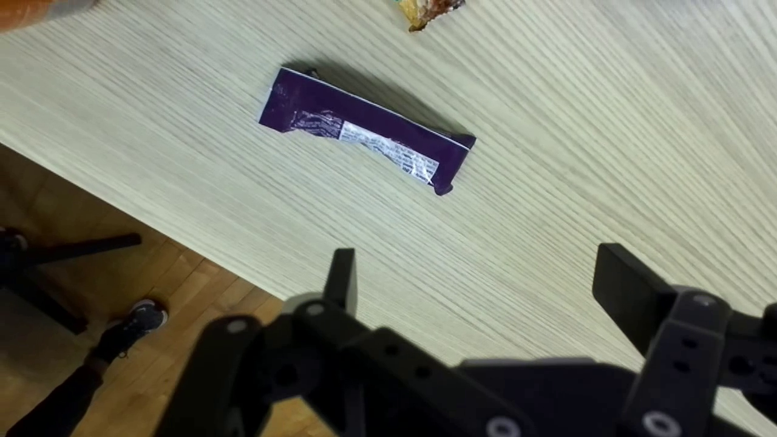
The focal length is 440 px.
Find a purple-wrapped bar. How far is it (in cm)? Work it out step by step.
Location: (308, 105)
Edges: (270, 92), (459, 167)
Apparent size = √((459 − 270)² + (167 − 92)²) = 203 px
True size ≈ 13.4 cm
Distance = focal length × true size ÷ apparent size = 440 × 13.4 ÷ 203 = 29.0 cm
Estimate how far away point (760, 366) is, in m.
0.112
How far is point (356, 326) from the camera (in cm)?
10.8
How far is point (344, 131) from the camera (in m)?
0.289
